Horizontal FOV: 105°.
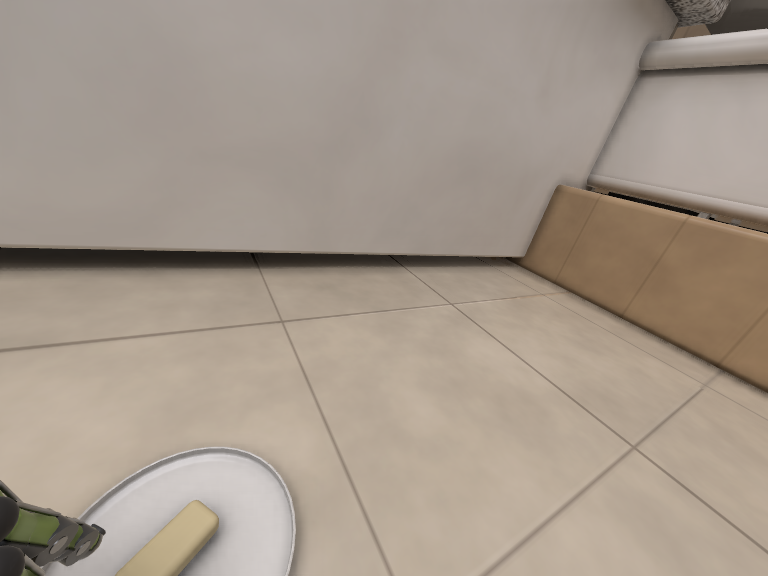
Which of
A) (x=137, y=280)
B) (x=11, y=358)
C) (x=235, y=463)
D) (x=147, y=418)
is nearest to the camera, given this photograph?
(x=235, y=463)

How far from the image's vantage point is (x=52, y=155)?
16.52 inches

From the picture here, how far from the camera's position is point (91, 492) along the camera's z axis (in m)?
0.242

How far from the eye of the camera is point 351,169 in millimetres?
642

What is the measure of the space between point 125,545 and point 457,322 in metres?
0.562

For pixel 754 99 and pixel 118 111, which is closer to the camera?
pixel 118 111

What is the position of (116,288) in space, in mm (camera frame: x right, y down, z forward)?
(-435, 1, 483)

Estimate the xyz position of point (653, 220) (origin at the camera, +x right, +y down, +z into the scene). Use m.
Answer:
(0.742, -0.186, 0.818)

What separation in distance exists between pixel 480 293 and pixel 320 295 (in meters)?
0.452

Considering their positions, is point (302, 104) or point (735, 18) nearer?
point (302, 104)

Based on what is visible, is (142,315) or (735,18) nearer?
(142,315)

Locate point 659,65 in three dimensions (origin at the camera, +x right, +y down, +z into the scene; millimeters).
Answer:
(839, -677, 904)

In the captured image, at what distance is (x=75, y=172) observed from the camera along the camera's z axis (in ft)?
1.439

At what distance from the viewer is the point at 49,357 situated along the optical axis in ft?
1.126

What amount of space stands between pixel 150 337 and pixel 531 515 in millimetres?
510

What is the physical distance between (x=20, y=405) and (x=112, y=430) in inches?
3.70

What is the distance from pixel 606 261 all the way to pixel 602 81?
54.2 cm

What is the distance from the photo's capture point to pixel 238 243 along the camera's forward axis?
0.600 meters

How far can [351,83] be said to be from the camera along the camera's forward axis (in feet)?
1.846

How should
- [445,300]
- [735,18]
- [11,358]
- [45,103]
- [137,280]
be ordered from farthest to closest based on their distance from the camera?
[735,18]
[445,300]
[137,280]
[45,103]
[11,358]

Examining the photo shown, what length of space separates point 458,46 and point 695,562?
0.871m

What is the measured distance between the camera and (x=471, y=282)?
2.912ft

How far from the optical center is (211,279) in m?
0.573
